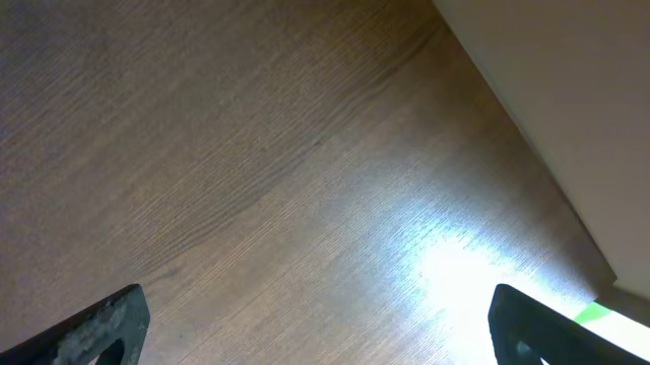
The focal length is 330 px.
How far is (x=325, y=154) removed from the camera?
1.113 ft

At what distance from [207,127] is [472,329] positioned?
38.1 centimetres

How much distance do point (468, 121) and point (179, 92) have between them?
30.0cm

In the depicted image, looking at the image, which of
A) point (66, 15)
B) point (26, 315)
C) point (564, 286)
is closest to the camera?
point (66, 15)

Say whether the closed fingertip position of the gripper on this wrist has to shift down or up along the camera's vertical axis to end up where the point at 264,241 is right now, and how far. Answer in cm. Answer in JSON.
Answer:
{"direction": "down", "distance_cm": 2.8}

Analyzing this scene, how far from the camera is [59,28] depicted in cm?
28.7

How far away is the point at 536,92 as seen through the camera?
311 mm

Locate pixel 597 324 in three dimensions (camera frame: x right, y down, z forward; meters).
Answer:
(0.348, 0.182, 0.413)

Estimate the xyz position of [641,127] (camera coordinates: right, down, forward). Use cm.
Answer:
(24.3, -4.1, 24.9)

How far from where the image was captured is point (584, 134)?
297mm

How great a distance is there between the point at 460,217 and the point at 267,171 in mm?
221

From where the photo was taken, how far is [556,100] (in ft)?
0.974

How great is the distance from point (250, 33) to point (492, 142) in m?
0.282

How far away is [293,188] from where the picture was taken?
338 mm

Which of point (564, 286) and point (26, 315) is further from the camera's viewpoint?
point (564, 286)

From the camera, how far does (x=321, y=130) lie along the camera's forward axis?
336 mm

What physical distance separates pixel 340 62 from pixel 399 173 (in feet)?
0.431

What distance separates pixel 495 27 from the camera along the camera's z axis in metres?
0.297

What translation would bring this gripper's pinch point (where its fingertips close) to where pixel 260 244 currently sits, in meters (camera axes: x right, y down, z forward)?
(-0.063, 0.031, 0.246)

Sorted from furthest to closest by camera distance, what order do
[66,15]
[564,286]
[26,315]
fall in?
[564,286] → [26,315] → [66,15]

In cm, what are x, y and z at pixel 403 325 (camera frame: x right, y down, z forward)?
(9.4, 16.8, 38.0)

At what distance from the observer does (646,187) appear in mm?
281

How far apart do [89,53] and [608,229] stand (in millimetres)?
556

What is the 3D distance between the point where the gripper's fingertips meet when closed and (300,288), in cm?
27.2

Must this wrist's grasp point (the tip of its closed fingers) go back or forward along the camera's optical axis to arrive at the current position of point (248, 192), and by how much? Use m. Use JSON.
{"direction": "forward", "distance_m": 0.237}

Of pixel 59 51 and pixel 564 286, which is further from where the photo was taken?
pixel 564 286
